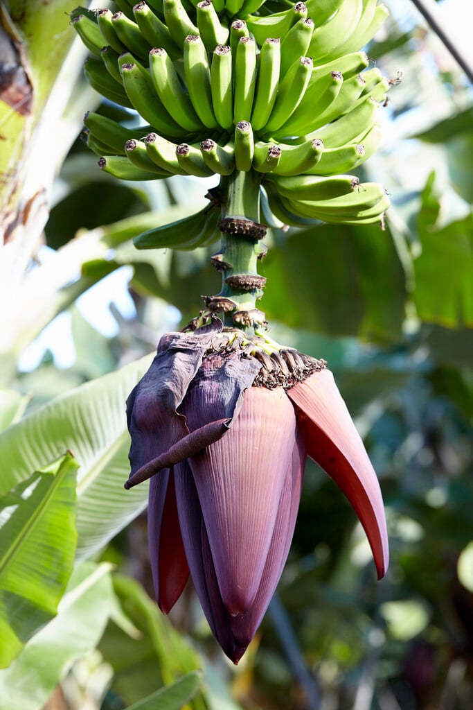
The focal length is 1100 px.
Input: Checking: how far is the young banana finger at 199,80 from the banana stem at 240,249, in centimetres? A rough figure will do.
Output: roughly 16 centimeters
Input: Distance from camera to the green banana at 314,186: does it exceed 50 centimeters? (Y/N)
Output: Y.
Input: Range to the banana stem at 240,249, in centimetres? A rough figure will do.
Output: The camera is 96 centimeters from the banana stem at 240,249.
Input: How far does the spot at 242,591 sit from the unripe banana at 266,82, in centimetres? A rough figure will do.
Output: Around 45 centimeters, point to point.
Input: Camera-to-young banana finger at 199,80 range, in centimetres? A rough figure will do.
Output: Close to 99 centimeters.
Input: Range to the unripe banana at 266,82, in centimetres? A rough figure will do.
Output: Close to 98 centimeters.
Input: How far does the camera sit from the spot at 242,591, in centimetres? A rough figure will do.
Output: Estimated at 81 centimeters.
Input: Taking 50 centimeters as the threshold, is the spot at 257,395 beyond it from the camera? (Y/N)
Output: Y.
